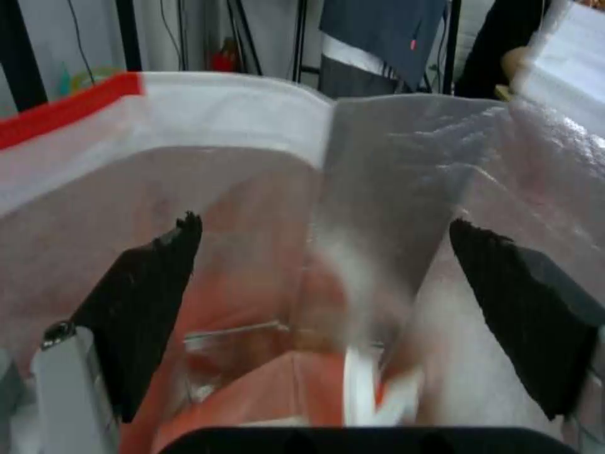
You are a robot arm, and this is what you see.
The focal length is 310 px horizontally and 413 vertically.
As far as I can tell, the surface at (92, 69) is 89.4 cm from the camera.
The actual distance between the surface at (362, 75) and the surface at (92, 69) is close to 78.5 cm.
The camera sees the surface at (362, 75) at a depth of 86.5 cm.
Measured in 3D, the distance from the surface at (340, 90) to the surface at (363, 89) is 6.8 cm.
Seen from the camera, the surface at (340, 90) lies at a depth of 89.7 cm.
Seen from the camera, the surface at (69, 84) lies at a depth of 79.2 cm.
